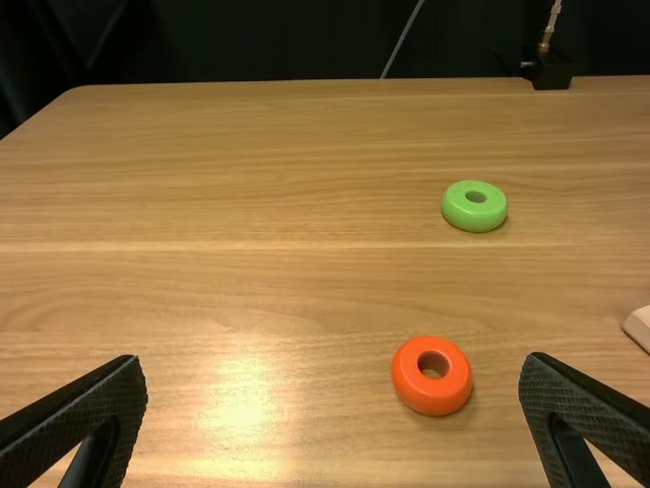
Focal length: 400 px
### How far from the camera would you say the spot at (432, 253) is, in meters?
0.304 meters.

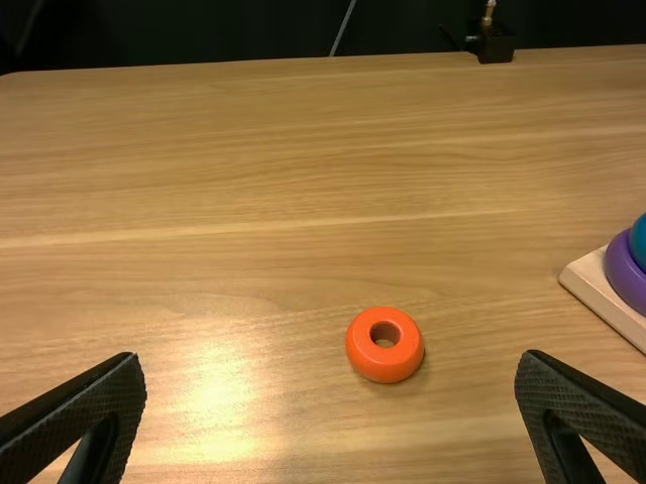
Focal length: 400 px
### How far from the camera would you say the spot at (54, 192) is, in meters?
0.346 meters.

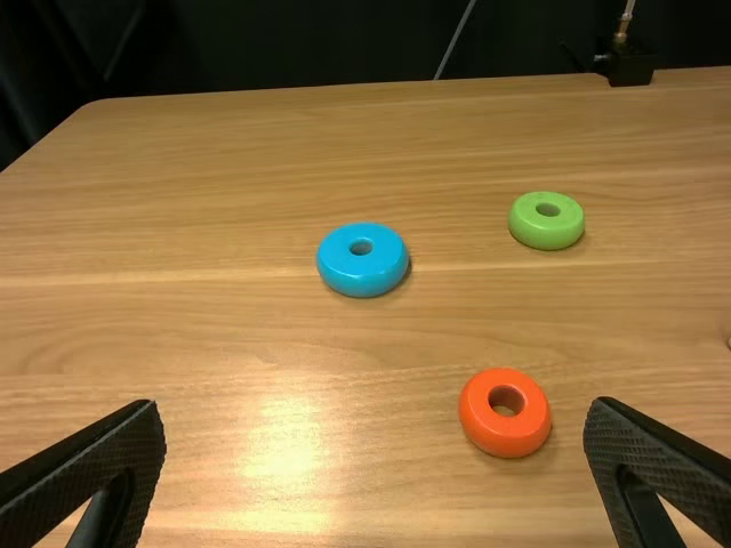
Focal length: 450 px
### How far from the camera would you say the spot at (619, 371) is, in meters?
0.240 meters.

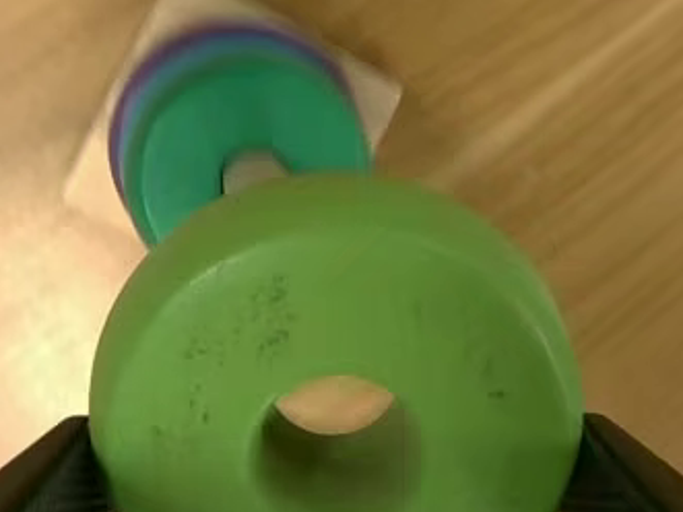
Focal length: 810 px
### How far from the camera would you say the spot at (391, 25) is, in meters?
0.279 meters.

